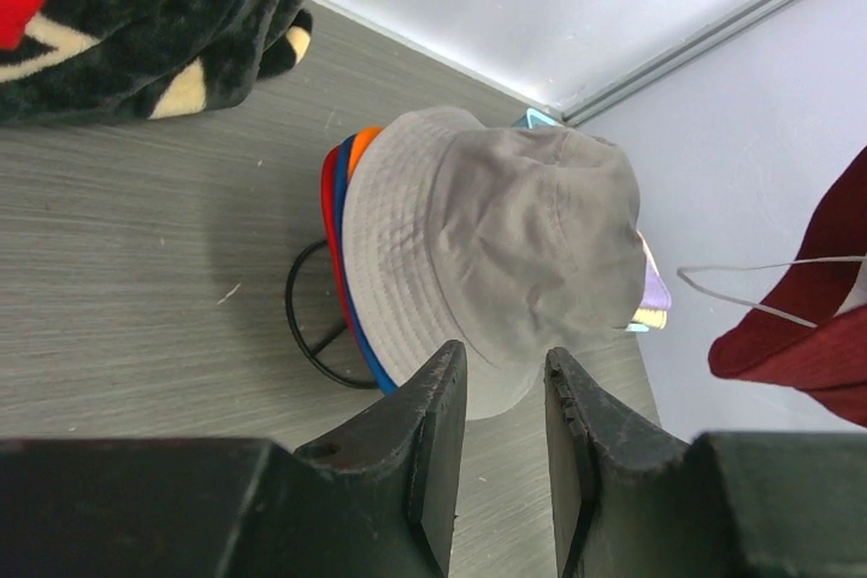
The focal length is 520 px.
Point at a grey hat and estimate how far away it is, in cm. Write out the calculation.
Location: (494, 258)
Edge pixels: (342, 242), (642, 295)
Apparent size = √((642 − 342)² + (295 − 242)²) = 305 px
Actual size ≈ 18.3 cm
Depth = focal length × actual size ÷ apparent size = 520 × 18.3 ÷ 305 = 31.2 cm
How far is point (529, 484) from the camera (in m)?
0.570
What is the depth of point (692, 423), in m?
0.867
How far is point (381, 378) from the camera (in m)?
0.316
